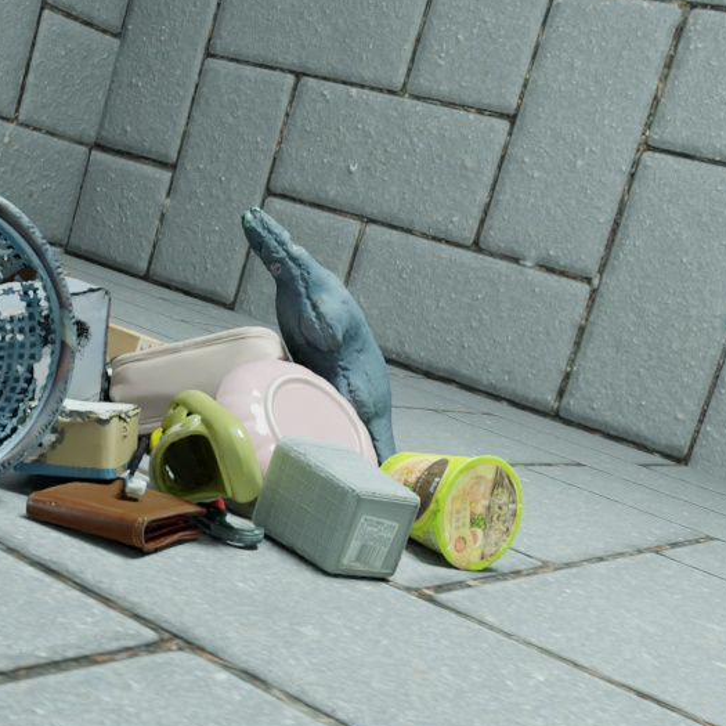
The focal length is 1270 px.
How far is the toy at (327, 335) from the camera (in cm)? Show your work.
Edge pixels: (253, 207), (381, 463)
True size ≈ 30.5 cm
Size in the image = √((381 - 253)² + (463 - 207)²) = 286 px
Distance from the camera = focal length · true size / size in the image = 1270 · 30.5 / 286 = 135.4 cm
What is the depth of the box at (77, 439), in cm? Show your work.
Edge pixels: (16, 468), (125, 467)
True size ≈ 9.5 cm
Size in the image = √((125 - 16)² + (468 - 467)²) = 109 px
Distance from the camera = focal length · true size / size in the image = 1270 · 9.5 / 109 = 110.7 cm
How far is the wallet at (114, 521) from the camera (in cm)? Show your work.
Edge pixels: (42, 489), (198, 536)
True size ≈ 12.8 cm
Size in the image = √((198 - 42)² + (536 - 489)²) = 163 px
Distance from the camera = focal length · true size / size in the image = 1270 · 12.8 / 163 = 99.7 cm
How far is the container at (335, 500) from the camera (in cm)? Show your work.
Edge pixels: (261, 486), (409, 537)
True size ≈ 13.4 cm
Size in the image = √((409 - 261)² + (537 - 486)²) = 157 px
Distance from the camera = focal length · true size / size in the image = 1270 · 13.4 / 157 = 108.4 cm
